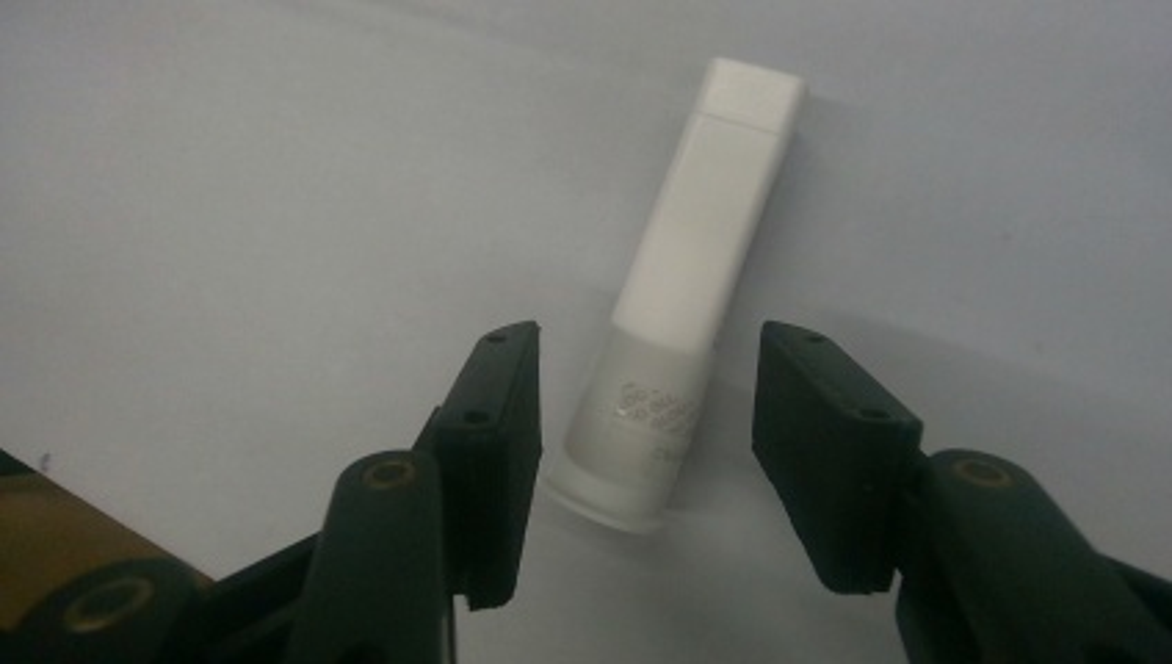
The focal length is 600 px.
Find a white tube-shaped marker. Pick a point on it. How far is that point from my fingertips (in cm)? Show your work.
Where the fingertips would meet: pixel (633, 367), depth ≈ 11.2 cm
White tube-shaped marker: pixel (678, 344), depth ≈ 10.8 cm
Ahead = object depth - fingertip depth = 10.8 - 11.2 = -0.4 cm
Right of the fingertips ≈ 0.8 cm
Down from the fingertips ≈ -0.4 cm
Distance = √(ahead² + right² + down²) = √((-0.4)² + 0.8² + (-0.4)²) = 1.0 cm
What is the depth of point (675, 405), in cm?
10.8
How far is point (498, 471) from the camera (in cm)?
7.1
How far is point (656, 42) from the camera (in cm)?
13.6
